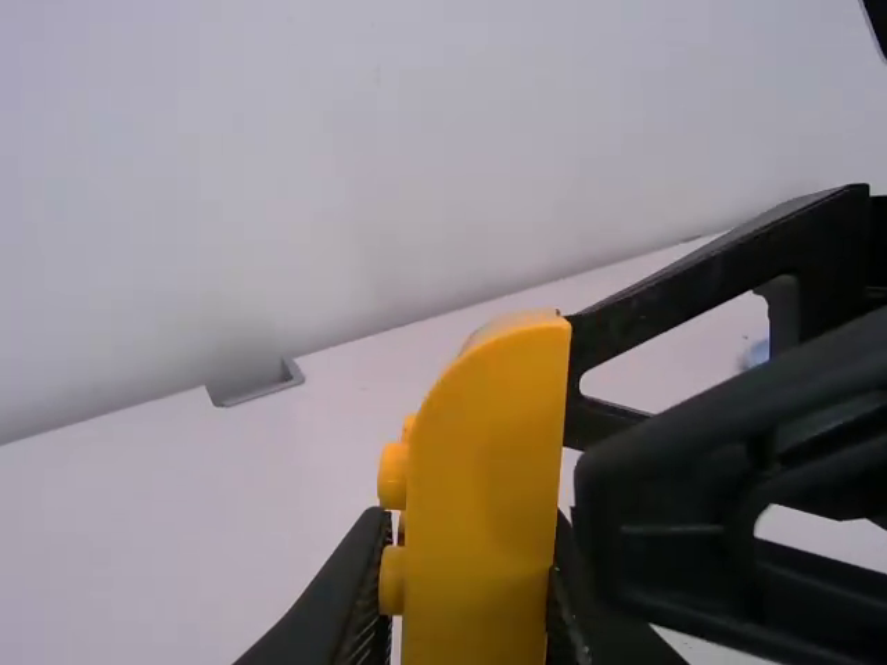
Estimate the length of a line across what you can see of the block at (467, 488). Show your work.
Real span ≈ 2.4 cm
Opposite edges: (379, 482), (557, 495)
Span in pixels = √((557 − 379)² + (495 − 482)²) = 178 px
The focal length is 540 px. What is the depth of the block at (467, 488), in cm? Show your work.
Depth = focal length × real span ÷ span in pixels = 540 × 2.4 ÷ 178 = 7.3 cm
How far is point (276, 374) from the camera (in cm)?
43.6
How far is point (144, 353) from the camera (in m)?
0.380
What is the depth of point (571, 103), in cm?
47.2
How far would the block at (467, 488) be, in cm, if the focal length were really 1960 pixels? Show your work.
Depth = focal length × real span ÷ span in pixels = 1960 × 2.4 ÷ 178 = 26.4 cm
